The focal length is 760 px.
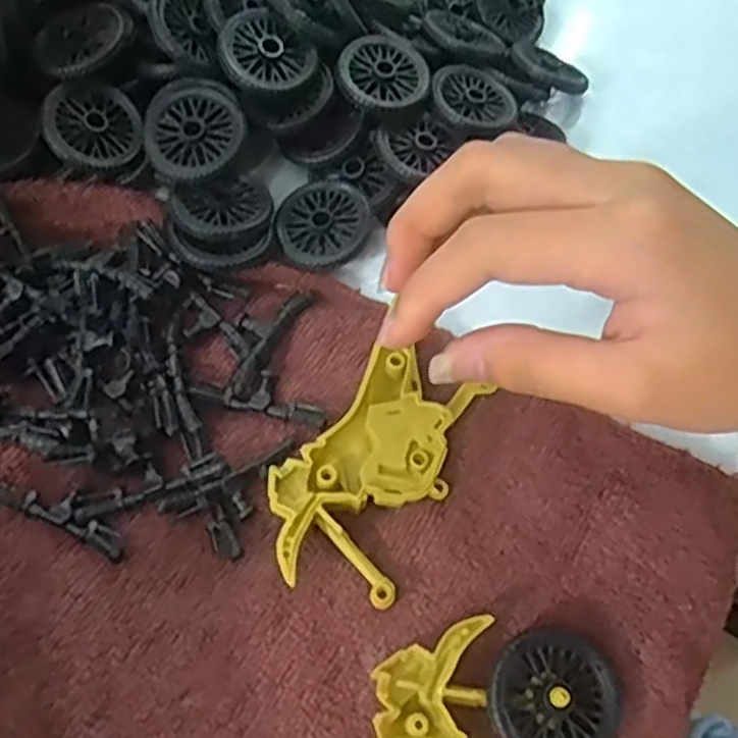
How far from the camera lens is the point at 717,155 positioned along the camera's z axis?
13.68 inches

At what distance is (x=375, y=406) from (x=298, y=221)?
85mm

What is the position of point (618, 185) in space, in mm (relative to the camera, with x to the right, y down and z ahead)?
(66, -49, 201)

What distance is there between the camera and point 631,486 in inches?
10.04

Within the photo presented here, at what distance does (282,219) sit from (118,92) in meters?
0.08

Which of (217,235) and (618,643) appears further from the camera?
(217,235)

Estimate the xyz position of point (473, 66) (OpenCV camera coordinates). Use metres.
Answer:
(0.044, -0.128, 0.322)

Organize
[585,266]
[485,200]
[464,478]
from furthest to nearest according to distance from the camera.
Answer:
[464,478] > [485,200] > [585,266]

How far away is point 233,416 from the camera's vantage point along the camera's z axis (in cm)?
26.5

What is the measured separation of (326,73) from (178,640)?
0.706ft

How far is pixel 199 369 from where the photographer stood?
27.2 cm

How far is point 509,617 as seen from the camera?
238 millimetres

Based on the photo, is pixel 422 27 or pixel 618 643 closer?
pixel 618 643

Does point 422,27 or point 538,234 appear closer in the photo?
point 538,234

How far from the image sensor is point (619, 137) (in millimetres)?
349

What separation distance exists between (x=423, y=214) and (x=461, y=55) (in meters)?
0.14

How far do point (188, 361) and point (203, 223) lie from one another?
0.05 meters

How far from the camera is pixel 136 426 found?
254mm

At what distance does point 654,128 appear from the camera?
0.35 m

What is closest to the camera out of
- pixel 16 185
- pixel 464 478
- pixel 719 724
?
pixel 464 478

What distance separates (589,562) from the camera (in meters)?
0.25

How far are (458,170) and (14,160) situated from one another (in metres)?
0.18

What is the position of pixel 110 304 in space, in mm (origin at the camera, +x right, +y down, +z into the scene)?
(-91, -23, 269)
